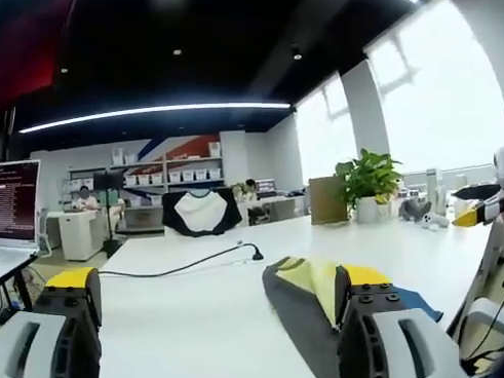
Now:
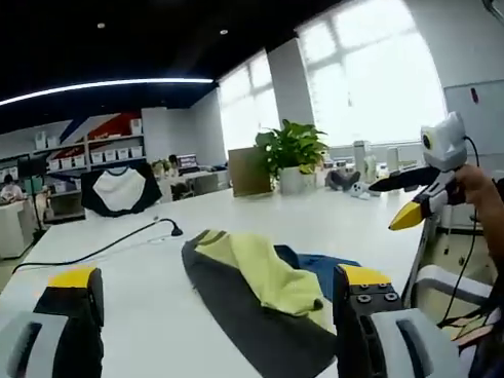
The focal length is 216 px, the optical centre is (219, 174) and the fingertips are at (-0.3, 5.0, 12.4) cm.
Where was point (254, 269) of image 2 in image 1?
[329, 295]
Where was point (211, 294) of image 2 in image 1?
[289, 316]
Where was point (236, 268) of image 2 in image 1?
[313, 293]
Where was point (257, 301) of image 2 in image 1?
[329, 324]
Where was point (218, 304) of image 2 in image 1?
[294, 326]
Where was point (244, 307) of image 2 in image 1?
[318, 330]
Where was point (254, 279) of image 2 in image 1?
[328, 304]
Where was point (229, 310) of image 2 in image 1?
[304, 332]
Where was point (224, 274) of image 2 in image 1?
[301, 299]
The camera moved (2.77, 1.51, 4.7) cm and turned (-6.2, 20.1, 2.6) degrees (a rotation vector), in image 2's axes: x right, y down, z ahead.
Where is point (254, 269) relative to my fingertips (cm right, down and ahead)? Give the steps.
Same point in image 1: (329, 295)
Lens distortion: too large to triangulate
Depth by eye ≈ 33.1 cm
Right of the camera ≈ 5.7 cm
Down from the camera ≈ 15.8 cm
From the fingertips = (right, down, depth) - fingertips = (5.7, 15.8, 33.1) - (-0.3, 5.0, 12.4) = (6.0, 10.8, 20.7) cm
Would the fingertips close on that exact spot? no
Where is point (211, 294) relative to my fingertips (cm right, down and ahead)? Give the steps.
Same point in image 1: (289, 316)
Lens distortion: too large to triangulate
Depth by eye ≈ 30.6 cm
Right of the camera ≈ -1.3 cm
Down from the camera ≈ 19.1 cm
From the fingertips = (right, down, depth) - fingertips = (-1.3, 19.1, 30.6) - (-0.3, 5.0, 12.4) = (-1.0, 14.1, 18.2) cm
Would the fingertips close on that exact spot? no
